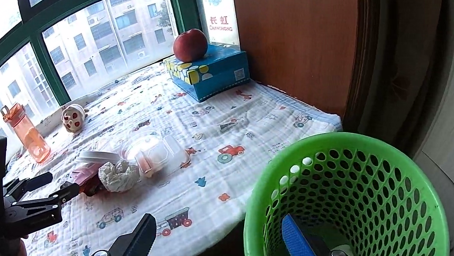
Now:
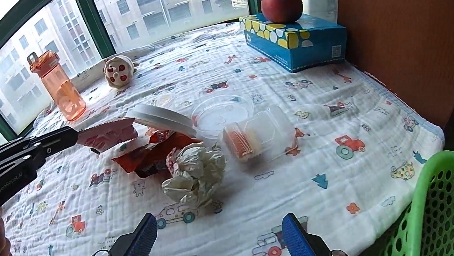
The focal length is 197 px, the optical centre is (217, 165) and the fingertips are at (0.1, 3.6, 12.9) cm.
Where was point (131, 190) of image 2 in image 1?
[85, 207]
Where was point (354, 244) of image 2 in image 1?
[222, 221]
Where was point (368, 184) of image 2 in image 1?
[241, 178]
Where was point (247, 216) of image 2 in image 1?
[150, 212]
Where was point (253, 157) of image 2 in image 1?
[154, 173]
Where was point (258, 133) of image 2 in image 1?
[156, 156]
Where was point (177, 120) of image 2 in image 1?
[107, 157]
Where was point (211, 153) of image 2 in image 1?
[122, 173]
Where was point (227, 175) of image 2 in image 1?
[140, 188]
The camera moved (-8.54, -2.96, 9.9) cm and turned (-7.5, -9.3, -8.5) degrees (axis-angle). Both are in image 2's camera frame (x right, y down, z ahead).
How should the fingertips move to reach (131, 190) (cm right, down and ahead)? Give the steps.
Same point in image 1: (85, 207)
Lens distortion: too large to triangulate
Depth ≈ 23.5 cm
Right of the camera ≈ -11.1 cm
Down from the camera ≈ 3.3 cm
Offset = (right, down, depth) - fingertips = (-11.1, 3.3, 23.5) - (0.1, 3.6, 12.9) = (-11.2, -0.3, 10.6) cm
If I closed now, would that point be between the fingertips? no
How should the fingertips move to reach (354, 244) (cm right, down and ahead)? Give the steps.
Same point in image 1: (222, 221)
Lens distortion: too large to triangulate
Depth ≈ 13.4 cm
Right of the camera ≈ 12.3 cm
Down from the camera ≈ 7.0 cm
Offset = (right, down, depth) - fingertips = (12.3, 7.0, 13.4) - (0.1, 3.6, 12.9) = (12.2, 3.4, 0.5) cm
If I closed now, would that point be between the fingertips? no
